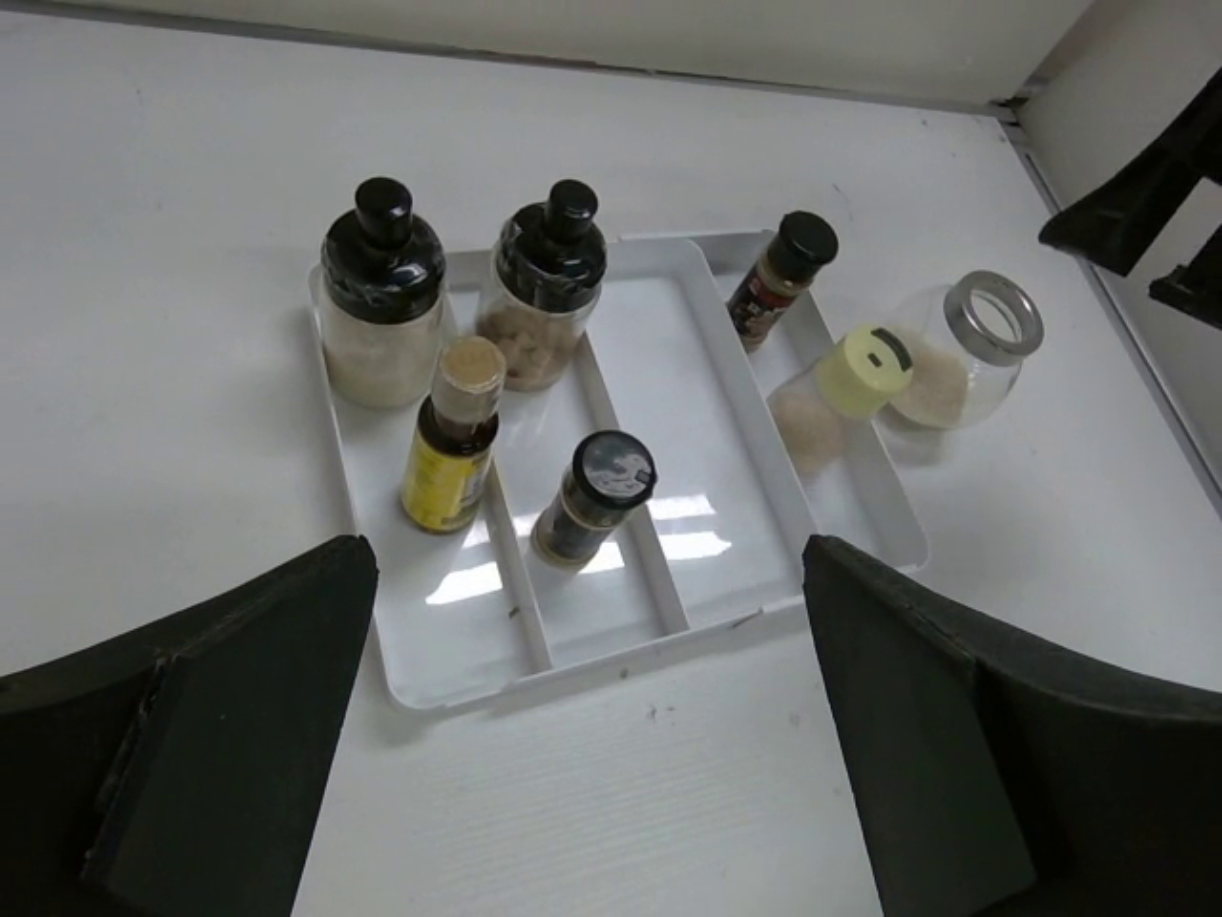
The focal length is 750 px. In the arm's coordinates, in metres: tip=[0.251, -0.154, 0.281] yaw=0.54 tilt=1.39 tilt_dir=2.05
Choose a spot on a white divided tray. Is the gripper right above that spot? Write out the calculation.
White divided tray: at (478, 619)
Where the gripper would land: (448, 741)
Error right in the picture ~ 0.010 m
Error up in the picture ~ 0.063 m
Picture right, in the arm's axes = (cos(yaw), sin(yaw)) = (cos(0.54), sin(0.54)) = (0.858, 0.514)
Picture up, in the arm's axes = (-sin(yaw), cos(yaw)) = (-0.514, 0.858)
Move = error right * picture right + error up * picture up = 0.010 * (0.858, 0.514) + 0.063 * (-0.514, 0.858) = (-0.024, 0.059) m
New position = tip + move = (0.251, -0.154) + (-0.024, 0.059) = (0.227, -0.095) m
Distance to move = sqrt((-0.024)**2 + 0.059**2) = 0.064 m
Lined up (within 0.02 m)? 0.064 >= 0.02, so no
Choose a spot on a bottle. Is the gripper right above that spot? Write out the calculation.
Bottle: at (455, 425)
Where the gripper would land: (448, 741)
Error right in the picture ~ -0.020 m
Error up in the picture ~ 0.110 m
Picture right, in the arm's axes = (cos(yaw), sin(yaw)) = (cos(0.54), sin(0.54)) = (0.858, 0.514)
Picture up, in the arm's axes = (-sin(yaw), cos(yaw)) = (-0.514, 0.858)
Move = error right * picture right + error up * picture up = -0.020 * (0.858, 0.514) + 0.110 * (-0.514, 0.858) = (-0.074, 0.084) m
New position = tip + move = (0.251, -0.154) + (-0.074, 0.084) = (0.177, -0.070) m
Distance to move = sqrt((-0.074)**2 + 0.084**2) = 0.112 m
Lined up (within 0.02 m)? 0.112 >= 0.02, so no
